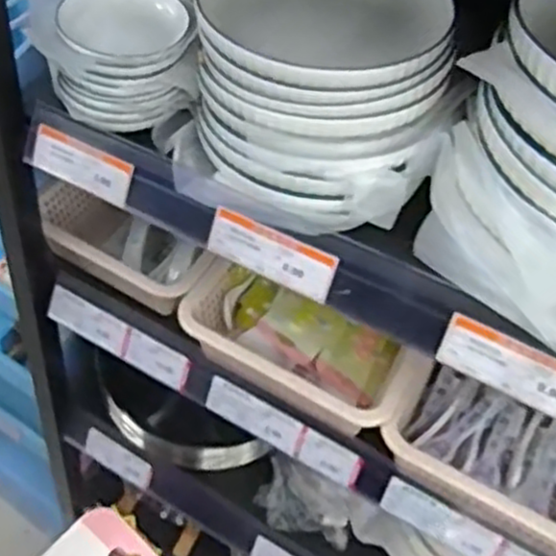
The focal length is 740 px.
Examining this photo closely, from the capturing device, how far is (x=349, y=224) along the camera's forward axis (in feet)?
1.77

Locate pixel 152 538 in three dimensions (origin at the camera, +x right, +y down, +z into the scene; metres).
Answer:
(-0.199, 0.383, 1.203)

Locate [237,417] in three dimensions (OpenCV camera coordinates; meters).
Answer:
(-0.042, 0.125, 0.737)

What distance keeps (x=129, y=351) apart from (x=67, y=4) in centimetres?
35.9

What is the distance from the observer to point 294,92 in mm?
473

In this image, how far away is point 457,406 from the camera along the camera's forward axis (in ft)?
2.31

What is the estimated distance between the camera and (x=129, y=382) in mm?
1038

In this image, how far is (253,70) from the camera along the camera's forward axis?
1.571 ft

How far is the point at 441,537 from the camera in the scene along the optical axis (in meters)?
0.70

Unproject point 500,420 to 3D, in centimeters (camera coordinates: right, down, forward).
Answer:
(18.7, 11.4, 71.2)

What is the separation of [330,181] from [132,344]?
1.097 feet

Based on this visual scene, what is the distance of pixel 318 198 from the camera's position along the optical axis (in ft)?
1.72

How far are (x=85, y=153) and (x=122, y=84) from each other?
74mm

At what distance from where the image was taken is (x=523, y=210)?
459 millimetres

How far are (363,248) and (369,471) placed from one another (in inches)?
9.74

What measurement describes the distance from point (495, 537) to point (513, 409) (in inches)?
4.18

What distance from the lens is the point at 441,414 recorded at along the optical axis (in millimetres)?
699

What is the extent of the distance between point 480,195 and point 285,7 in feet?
0.67
